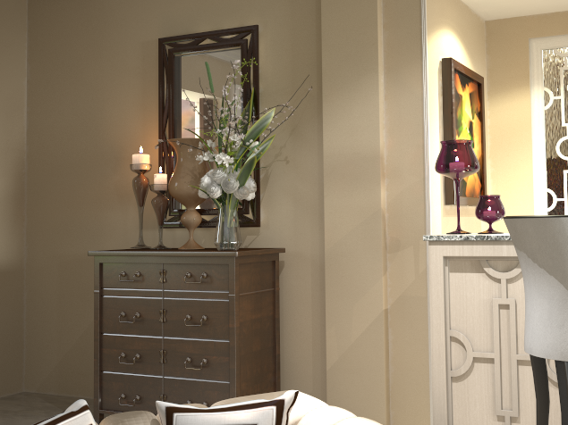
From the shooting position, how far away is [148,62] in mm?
4219

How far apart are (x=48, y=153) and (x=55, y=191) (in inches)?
8.8

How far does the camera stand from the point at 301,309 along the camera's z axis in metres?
3.77

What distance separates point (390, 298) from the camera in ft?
11.7

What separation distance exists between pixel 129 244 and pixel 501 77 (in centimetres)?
225

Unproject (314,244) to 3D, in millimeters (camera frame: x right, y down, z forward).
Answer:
(144, 149, 3738)

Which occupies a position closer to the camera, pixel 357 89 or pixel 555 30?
pixel 357 89

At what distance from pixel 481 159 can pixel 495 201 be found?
106cm

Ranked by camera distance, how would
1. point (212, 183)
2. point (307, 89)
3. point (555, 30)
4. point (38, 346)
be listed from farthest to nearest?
point (38, 346) > point (555, 30) > point (307, 89) > point (212, 183)

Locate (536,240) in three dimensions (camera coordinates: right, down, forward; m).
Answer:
(0.72, 0.08, 2.22)

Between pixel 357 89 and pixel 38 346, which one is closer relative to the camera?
pixel 357 89

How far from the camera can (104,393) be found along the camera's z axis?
12.4 feet

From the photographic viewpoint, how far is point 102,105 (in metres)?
4.37

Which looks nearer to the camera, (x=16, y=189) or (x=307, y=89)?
(x=307, y=89)

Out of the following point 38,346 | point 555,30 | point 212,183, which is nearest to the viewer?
point 212,183

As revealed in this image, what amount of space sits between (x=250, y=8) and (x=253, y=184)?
98 cm

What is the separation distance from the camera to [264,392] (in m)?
3.64

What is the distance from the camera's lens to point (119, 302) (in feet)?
12.2

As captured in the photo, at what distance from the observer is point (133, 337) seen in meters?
3.69

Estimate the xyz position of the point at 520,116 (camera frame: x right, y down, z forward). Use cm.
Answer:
(132, -54, 433)

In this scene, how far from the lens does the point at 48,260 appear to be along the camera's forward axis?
4.54 meters

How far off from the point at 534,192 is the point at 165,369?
2.19 m

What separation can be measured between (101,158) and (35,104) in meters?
0.59
